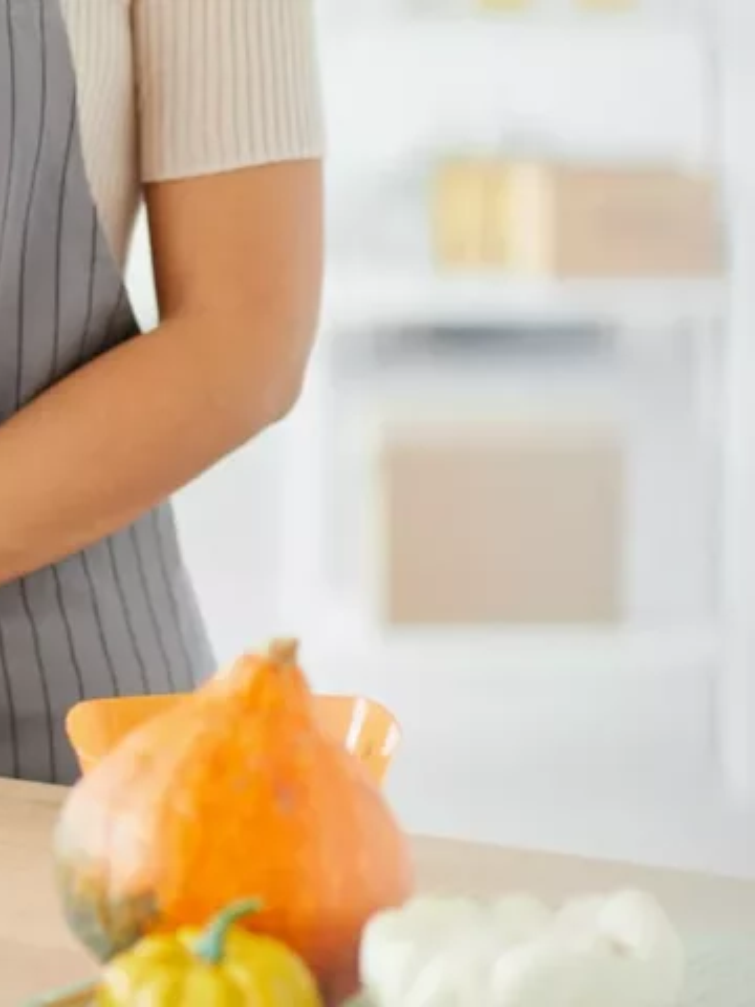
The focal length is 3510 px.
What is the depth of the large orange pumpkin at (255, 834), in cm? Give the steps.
Edges: (165, 711), (330, 1002)
True size ~ 13.2 cm
Size in pixels = sqrt((330 - 165)**2 + (1002 - 711)**2) = 335 px
Depth = focal length * true size / size in pixels = 3510 * 13.2 / 335 = 138.3 cm
